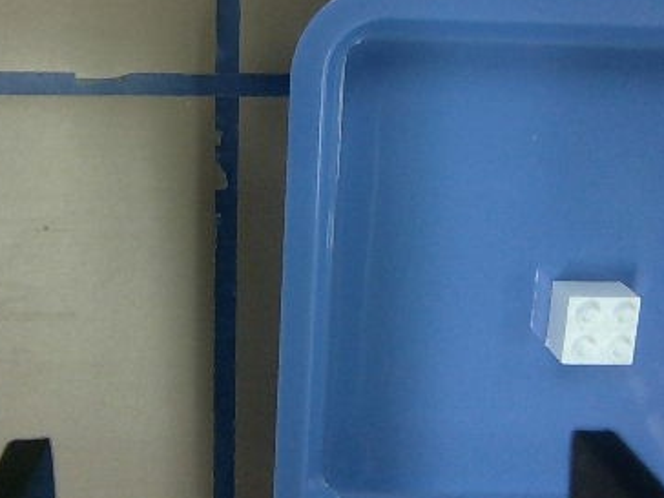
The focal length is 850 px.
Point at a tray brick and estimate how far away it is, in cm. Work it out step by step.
Pixel: (591, 318)
Opposite edges: (593, 281), (593, 365)
Size in the image = 365 − 281 = 84 px
Physical size ≈ 3.6 cm
Depth = focal length × physical size ÷ size in the image = 850 × 3.6 ÷ 84 = 36.4 cm
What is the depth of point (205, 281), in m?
0.38
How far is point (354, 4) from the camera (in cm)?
32.3
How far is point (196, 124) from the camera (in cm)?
36.4
